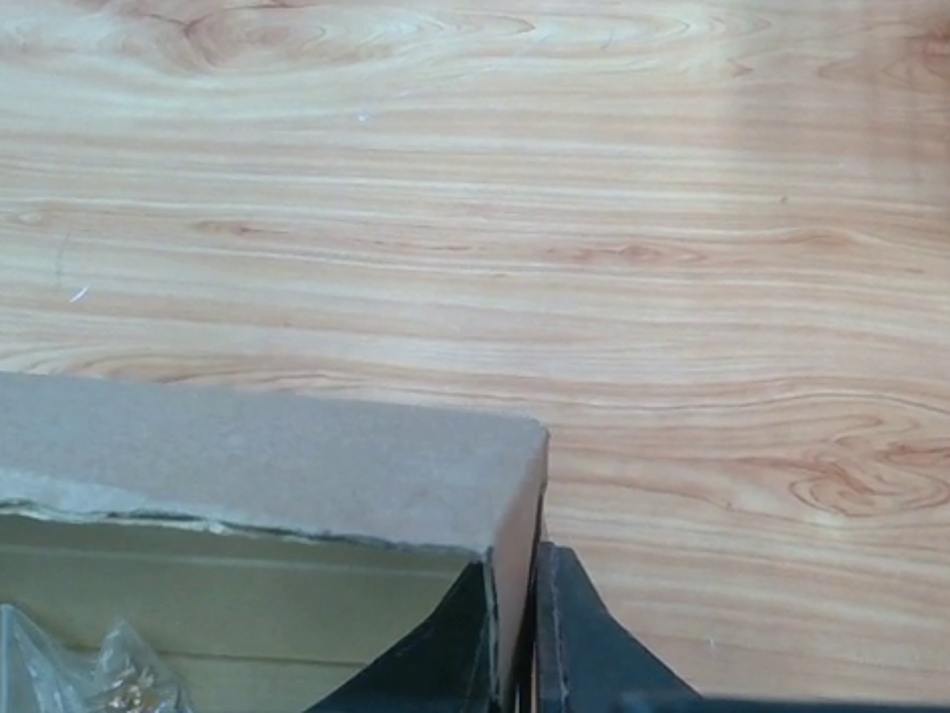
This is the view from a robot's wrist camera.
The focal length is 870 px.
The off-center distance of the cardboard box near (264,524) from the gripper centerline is 2.6 cm left.
